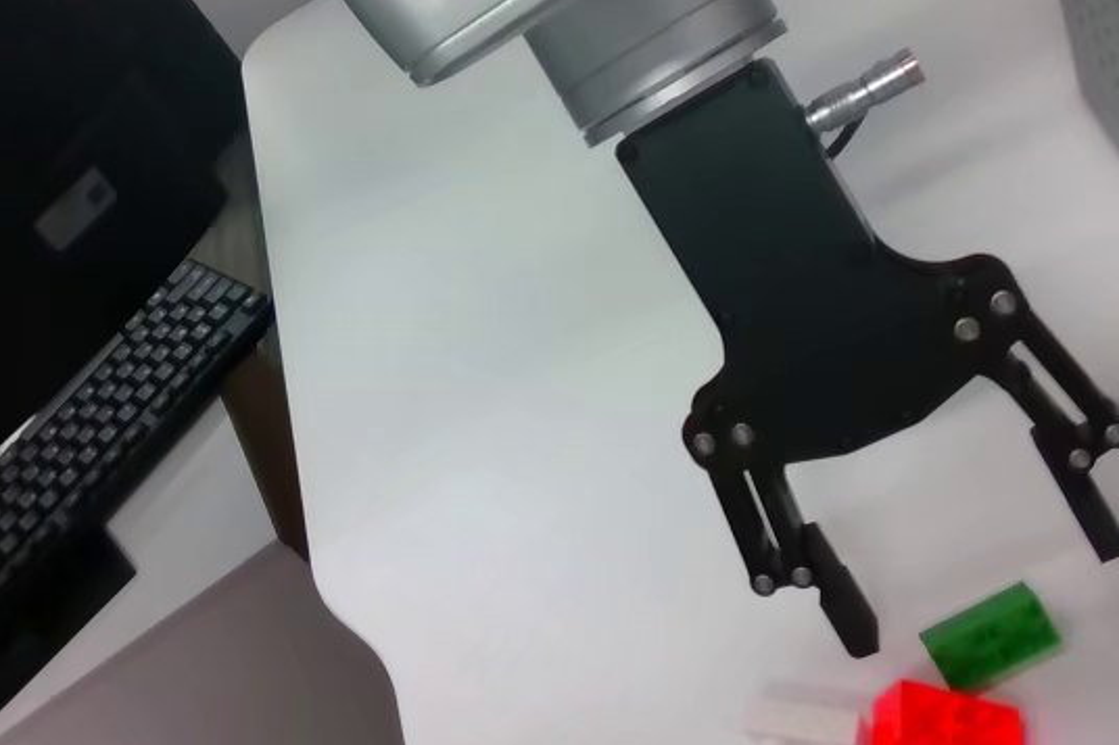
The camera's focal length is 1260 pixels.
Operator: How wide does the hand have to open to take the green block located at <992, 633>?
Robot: I'd estimate 1.9 centimetres.
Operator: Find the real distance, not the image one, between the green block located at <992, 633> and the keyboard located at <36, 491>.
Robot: Best guess: 69.1 centimetres.
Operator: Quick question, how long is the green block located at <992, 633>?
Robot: I'd guess 3.1 centimetres.
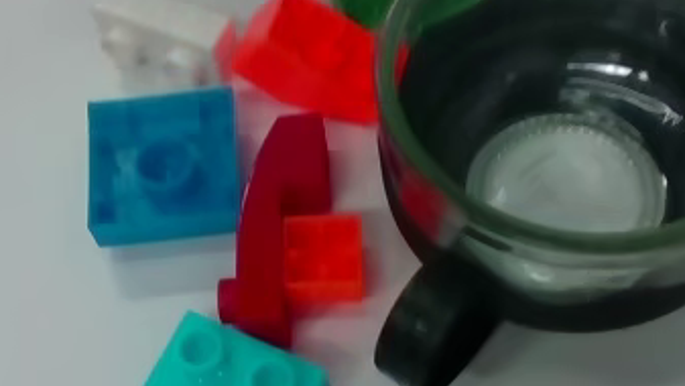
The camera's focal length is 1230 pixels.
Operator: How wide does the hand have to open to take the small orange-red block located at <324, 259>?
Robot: I'd estimate 1.5 centimetres.
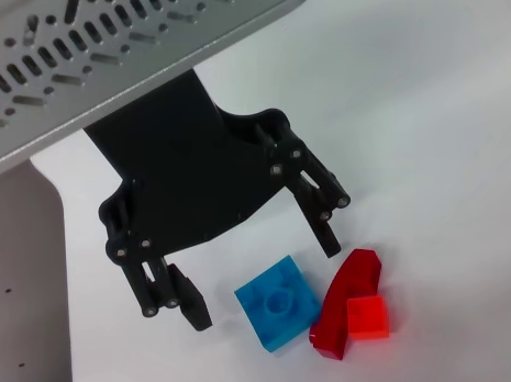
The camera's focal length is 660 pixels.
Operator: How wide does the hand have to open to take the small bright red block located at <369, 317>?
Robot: I'd estimate 1.7 centimetres.
